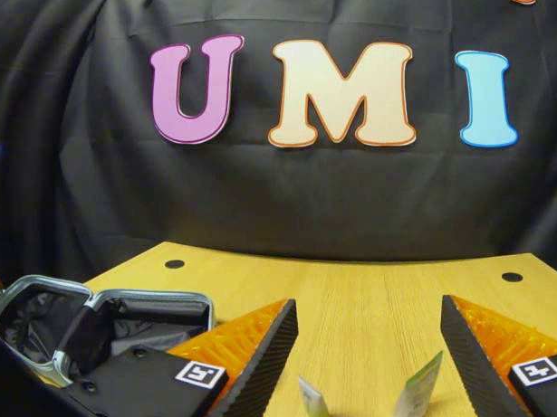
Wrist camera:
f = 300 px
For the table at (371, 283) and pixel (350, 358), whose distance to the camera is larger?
the table at (371, 283)

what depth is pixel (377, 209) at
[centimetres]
69 centimetres

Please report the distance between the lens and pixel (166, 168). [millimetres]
781 millimetres

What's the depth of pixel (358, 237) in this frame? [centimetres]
73 centimetres

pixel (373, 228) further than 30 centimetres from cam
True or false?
true

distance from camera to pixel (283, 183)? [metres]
0.71 metres

